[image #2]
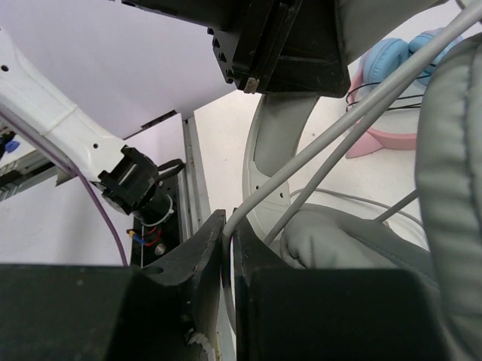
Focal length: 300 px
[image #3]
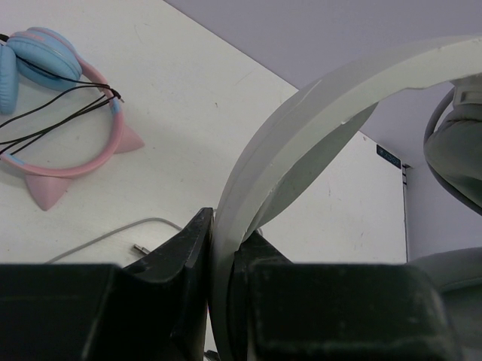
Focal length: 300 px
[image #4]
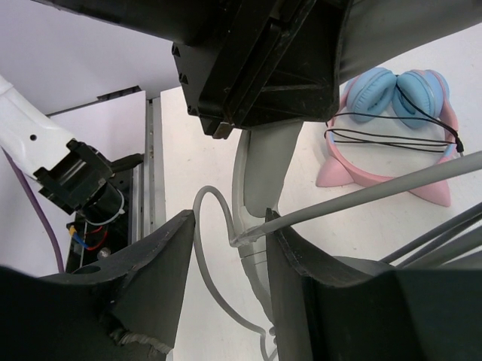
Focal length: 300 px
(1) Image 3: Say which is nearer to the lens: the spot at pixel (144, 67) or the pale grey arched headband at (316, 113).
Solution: the pale grey arched headband at (316, 113)
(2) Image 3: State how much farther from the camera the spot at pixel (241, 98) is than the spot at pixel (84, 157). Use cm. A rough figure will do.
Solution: 19 cm
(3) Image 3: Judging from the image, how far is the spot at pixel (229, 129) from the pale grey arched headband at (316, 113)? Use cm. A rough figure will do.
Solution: 51 cm
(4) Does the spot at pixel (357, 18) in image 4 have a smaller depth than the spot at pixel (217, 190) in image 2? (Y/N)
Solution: Y
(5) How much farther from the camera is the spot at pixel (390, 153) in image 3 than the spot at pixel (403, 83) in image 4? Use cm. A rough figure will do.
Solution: 44 cm
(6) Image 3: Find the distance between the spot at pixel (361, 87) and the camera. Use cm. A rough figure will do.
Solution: 7 cm
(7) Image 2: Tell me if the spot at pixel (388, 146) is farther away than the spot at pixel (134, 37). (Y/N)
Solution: N
